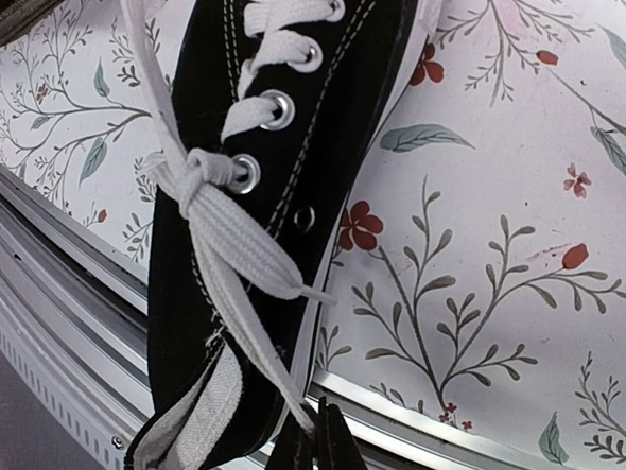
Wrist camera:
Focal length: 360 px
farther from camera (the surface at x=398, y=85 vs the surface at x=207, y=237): The surface at x=398, y=85.
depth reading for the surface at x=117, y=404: 7.1 inches.
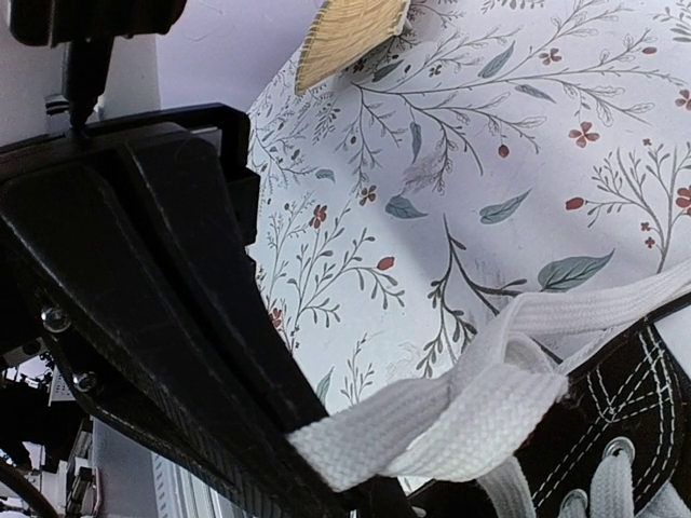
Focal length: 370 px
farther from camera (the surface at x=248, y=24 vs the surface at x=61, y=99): The surface at x=248, y=24.
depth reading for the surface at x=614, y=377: 2.9 inches.
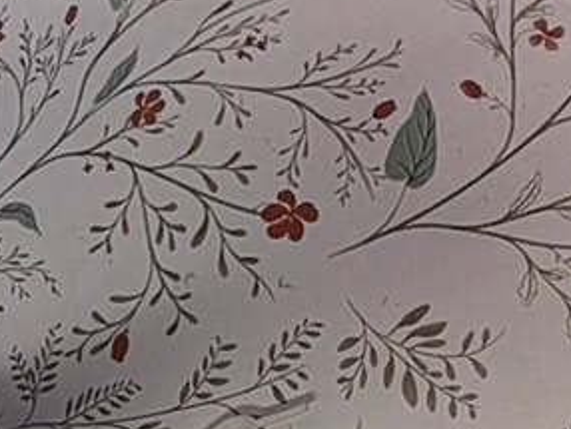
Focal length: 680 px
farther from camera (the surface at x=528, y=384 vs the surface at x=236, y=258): The surface at x=236, y=258.
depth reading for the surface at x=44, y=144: 10.9 inches.
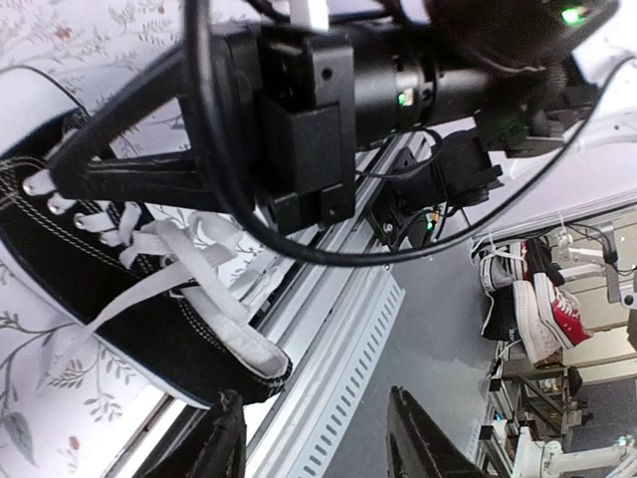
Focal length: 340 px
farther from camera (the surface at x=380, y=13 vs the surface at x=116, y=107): The surface at x=380, y=13.
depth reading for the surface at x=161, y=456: 6.7 inches.
